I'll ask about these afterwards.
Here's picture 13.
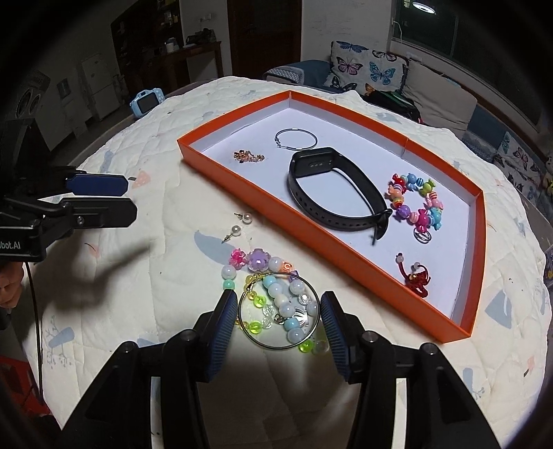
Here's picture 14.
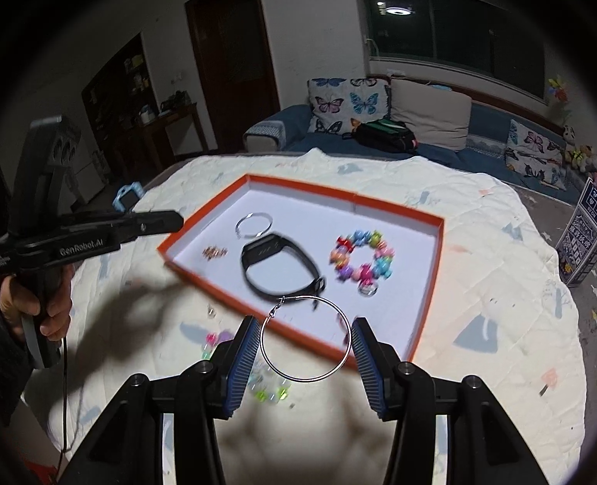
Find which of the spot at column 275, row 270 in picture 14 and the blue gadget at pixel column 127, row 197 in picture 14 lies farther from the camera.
the blue gadget at pixel column 127, row 197 in picture 14

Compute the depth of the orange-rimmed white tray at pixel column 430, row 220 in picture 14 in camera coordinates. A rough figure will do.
25 centimeters

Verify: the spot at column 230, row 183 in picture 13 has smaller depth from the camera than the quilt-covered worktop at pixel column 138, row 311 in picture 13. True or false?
false

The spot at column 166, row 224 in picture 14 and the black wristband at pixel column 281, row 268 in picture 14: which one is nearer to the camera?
the spot at column 166, row 224 in picture 14

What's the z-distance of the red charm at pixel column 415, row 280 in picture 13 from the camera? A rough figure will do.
12 centimeters

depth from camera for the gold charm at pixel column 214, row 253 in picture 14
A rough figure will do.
28 centimeters

